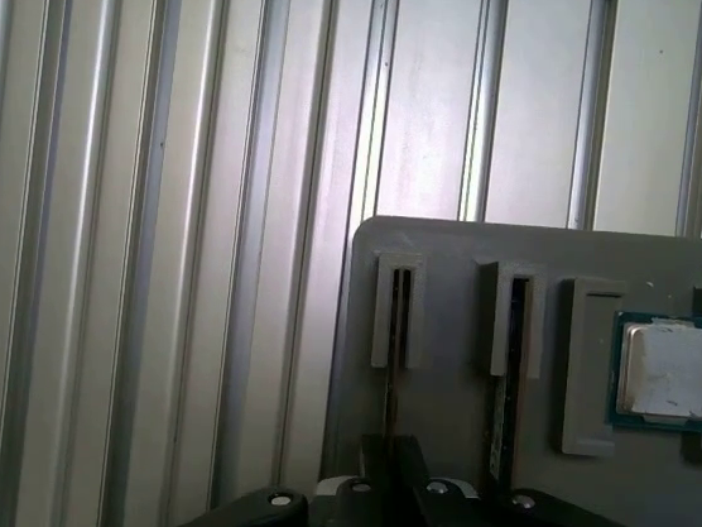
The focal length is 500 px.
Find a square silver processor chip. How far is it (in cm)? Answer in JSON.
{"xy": [671, 358], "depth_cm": 15.7}
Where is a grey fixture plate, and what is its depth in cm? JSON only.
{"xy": [682, 488], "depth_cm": 16.9}
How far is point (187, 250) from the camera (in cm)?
18.0
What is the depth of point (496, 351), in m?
0.160
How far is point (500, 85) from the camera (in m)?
0.178
